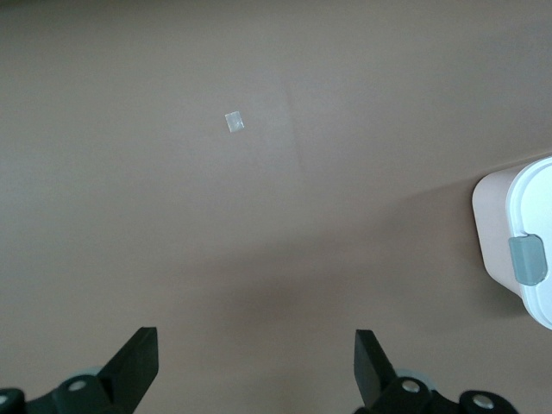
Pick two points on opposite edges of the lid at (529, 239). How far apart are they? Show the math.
True size ≈ 19.7 cm
Edge pixels: (529, 165), (529, 311)
Size in the image = 311 − 165 = 146 px
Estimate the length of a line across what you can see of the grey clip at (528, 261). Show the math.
True size ≈ 6.6 cm
Edge pixels: (524, 236), (533, 286)
Size in the image = √((533 − 524)² + (286 − 236)²) = 51 px
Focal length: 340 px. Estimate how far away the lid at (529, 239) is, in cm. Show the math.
Distance = focal length × true size / size in the image = 340 × 19.7 / 146 = 45.9 cm
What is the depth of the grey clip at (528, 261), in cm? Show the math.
Distance = focal length × true size / size in the image = 340 × 6.6 / 51 = 44.0 cm
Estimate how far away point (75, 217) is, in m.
0.56
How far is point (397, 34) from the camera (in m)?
0.53
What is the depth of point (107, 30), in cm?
52.7
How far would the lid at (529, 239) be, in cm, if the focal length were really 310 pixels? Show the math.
Distance = focal length × true size / size in the image = 310 × 19.7 / 146 = 41.8 cm
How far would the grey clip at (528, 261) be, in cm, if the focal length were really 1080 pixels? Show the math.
Distance = focal length × true size / size in the image = 1080 × 6.6 / 51 = 139.8 cm
